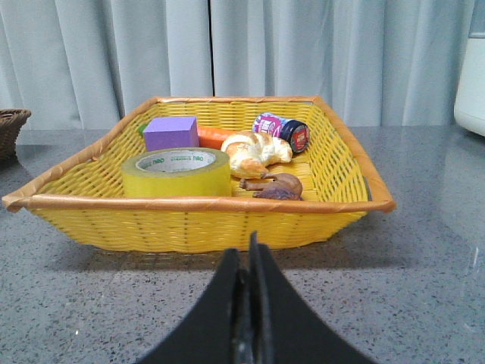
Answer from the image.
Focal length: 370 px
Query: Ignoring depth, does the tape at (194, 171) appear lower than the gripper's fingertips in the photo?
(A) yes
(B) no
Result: B
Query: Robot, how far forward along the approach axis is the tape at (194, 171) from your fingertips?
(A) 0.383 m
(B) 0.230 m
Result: B
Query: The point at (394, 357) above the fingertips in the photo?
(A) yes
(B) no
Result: B
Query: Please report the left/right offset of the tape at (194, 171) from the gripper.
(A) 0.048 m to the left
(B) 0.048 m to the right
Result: A
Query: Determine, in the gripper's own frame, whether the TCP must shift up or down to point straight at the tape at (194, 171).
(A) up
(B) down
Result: B
